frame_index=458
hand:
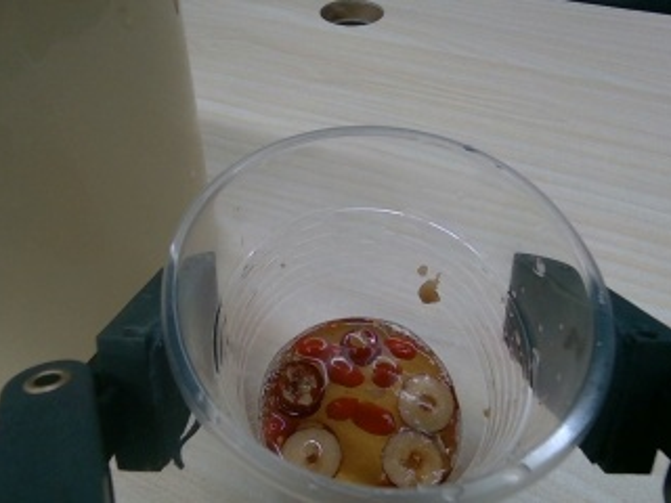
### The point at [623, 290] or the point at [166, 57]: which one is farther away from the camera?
the point at [623, 290]

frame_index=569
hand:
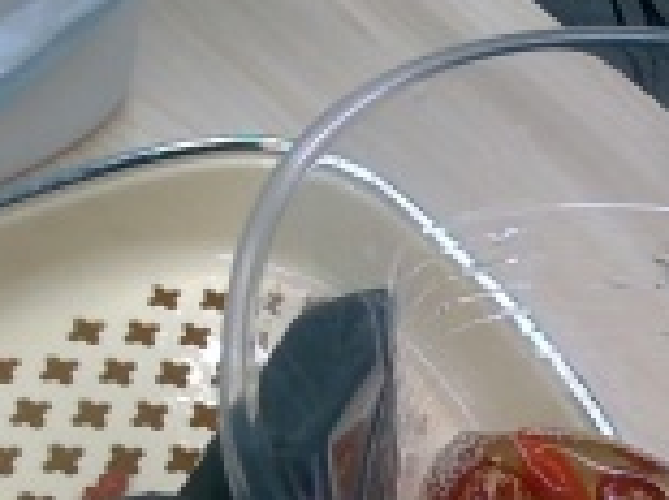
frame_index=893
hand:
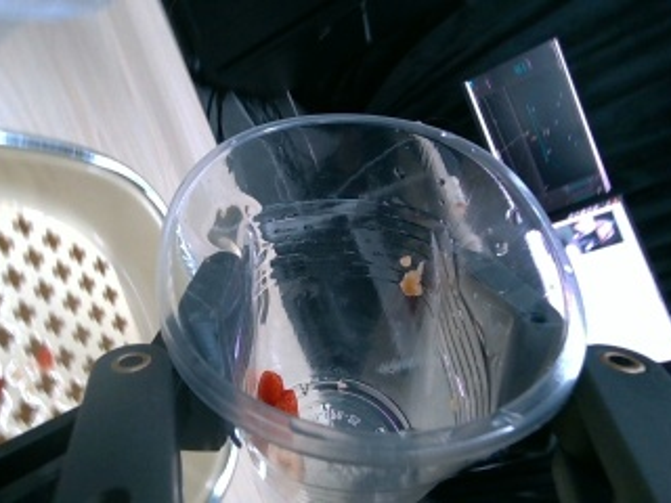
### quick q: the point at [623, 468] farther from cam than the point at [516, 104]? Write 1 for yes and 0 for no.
0

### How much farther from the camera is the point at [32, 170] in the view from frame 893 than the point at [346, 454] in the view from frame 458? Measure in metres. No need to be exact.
0.06 m

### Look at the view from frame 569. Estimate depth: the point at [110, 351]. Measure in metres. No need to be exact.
0.21 m

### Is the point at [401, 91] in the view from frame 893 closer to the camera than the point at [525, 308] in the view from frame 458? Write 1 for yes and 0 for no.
0

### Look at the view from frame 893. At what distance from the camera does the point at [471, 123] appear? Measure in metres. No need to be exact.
1.92 m

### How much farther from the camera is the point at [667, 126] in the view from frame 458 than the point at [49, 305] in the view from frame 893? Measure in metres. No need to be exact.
0.10 m

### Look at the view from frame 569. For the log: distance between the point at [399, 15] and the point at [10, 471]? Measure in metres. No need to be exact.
0.36 m

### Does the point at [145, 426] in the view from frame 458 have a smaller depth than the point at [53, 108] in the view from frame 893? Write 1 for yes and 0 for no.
1

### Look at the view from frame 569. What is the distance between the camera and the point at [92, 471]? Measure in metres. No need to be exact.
0.20 m

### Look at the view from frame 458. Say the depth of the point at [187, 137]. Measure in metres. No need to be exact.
0.15 m

